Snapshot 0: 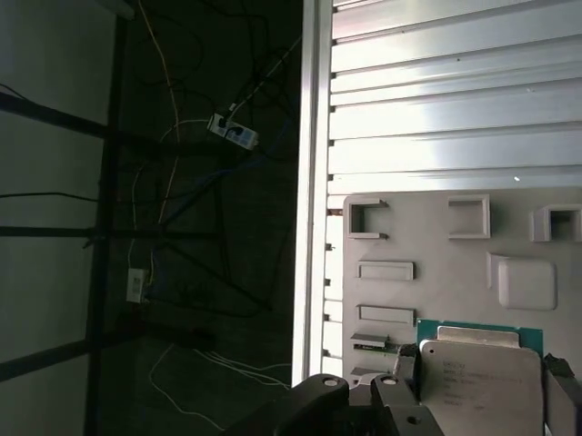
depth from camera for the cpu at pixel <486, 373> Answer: Around 12.9 cm.
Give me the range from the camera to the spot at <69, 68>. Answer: Around 120.8 cm.
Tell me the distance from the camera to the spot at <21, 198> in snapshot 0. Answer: Around 115.4 cm.
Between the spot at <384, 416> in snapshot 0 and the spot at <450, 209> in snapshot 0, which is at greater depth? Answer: The spot at <450, 209> in snapshot 0.
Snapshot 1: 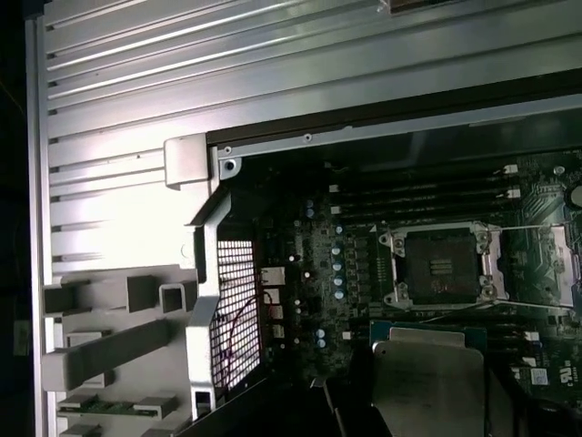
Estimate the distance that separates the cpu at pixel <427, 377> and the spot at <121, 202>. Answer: Around 40.5 cm.
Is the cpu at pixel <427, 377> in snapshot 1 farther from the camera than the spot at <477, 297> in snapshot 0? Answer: No.
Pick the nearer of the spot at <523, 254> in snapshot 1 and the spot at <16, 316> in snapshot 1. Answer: The spot at <523, 254> in snapshot 1.
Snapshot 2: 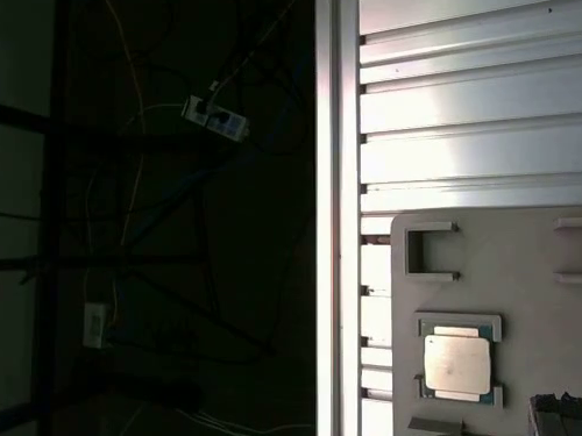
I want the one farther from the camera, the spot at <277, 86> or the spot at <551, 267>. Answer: The spot at <277, 86>.
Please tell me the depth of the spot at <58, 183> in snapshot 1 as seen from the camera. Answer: Around 46.2 cm.
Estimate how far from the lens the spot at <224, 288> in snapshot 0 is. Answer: Around 122.8 cm.
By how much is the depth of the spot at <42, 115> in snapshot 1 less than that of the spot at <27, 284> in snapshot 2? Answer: 97.8 cm.
